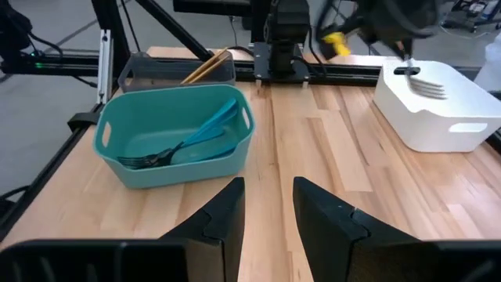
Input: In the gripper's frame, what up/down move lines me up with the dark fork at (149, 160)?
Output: down by 4.1 in
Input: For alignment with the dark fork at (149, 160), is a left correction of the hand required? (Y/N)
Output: Y
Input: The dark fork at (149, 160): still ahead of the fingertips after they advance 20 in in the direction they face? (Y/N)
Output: N
